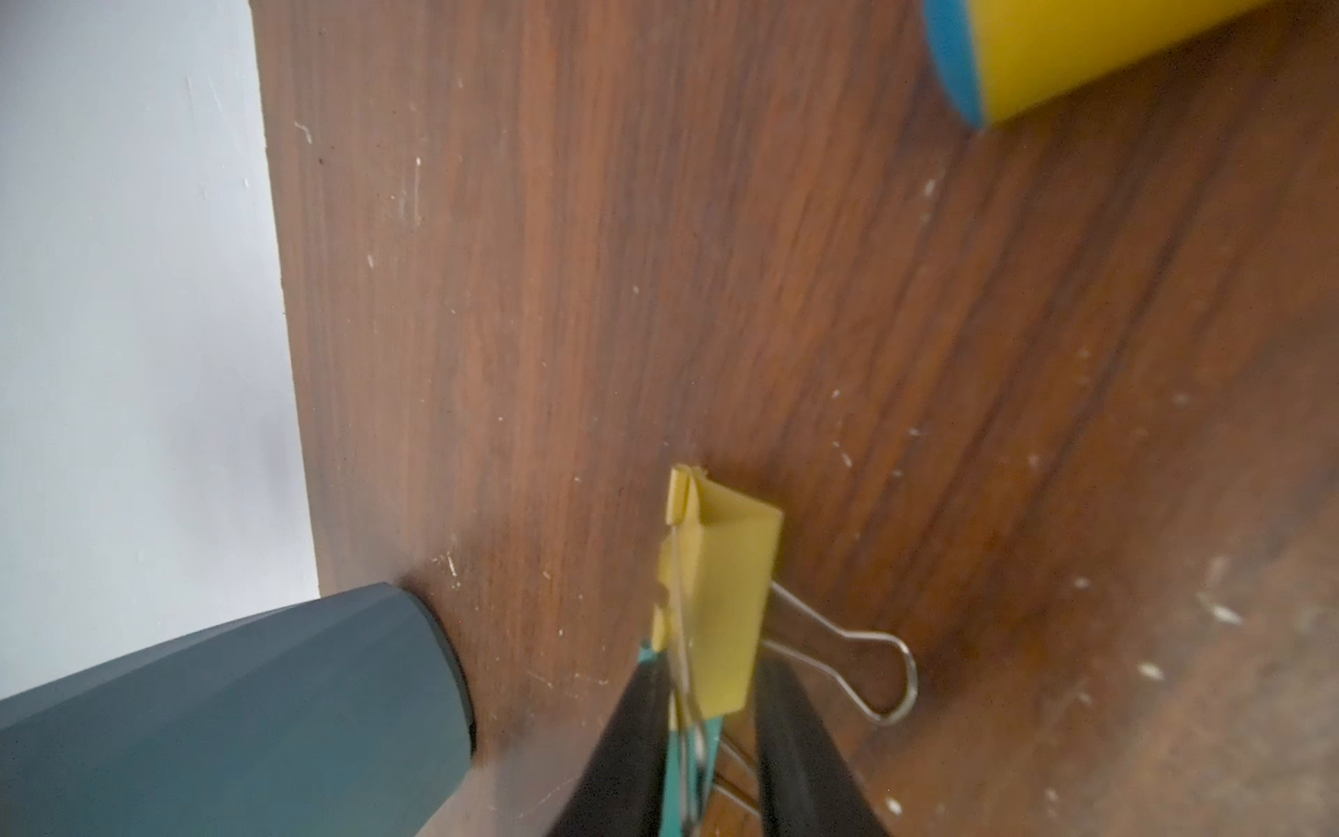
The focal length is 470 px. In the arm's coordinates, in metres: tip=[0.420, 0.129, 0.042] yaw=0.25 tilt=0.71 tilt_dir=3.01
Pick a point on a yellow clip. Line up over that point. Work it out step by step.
Yellow clip: pixel (715, 594)
Where the gripper would land: (695, 690)
Error right in the image ≈ -0.001 m
Error up in the image ≈ 0.016 m
Image right, in the arm's axes = (cos(yaw), sin(yaw)) = (cos(0.25), sin(0.25)) = (0.969, 0.247)
Image up, in the arm's axes = (-sin(yaw), cos(yaw)) = (-0.247, 0.969)
Move = error right × image right + error up × image up = -0.001 × (0.969, 0.247) + 0.016 × (-0.247, 0.969) = (-0.005, 0.015) m
New position = tip + move = (0.420, 0.129) + (-0.005, 0.015) = (0.415, 0.144) m
Length of the move = √((-0.005)² + 0.015²) = 0.016 m
Lined up before moving (within 0.02 m)? 0.016 < 0.02, so yes
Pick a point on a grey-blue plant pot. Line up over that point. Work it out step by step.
Grey-blue plant pot: pixel (217, 723)
Where the gripper would land: (695, 690)
Error right in the image ≈ -0.161 m
Error up in the image ≈ -0.059 m
Image right, in the arm's axes = (cos(yaw), sin(yaw)) = (cos(0.25), sin(0.25)) = (0.969, 0.247)
Image up, in the arm's axes = (-sin(yaw), cos(yaw)) = (-0.247, 0.969)
Move = error right × image right + error up × image up = -0.161 × (0.969, 0.247) + (-0.059) × (-0.247, 0.969) = (-0.141, -0.097) m
New position = tip + move = (0.420, 0.129) + (-0.141, -0.097) = (0.279, 0.032) m
Length of the move = √((-0.141)² + (-0.097)²) = 0.171 m
Lined up before moving (within 0.02 m)? 0.171 ≥ 0.02, so no
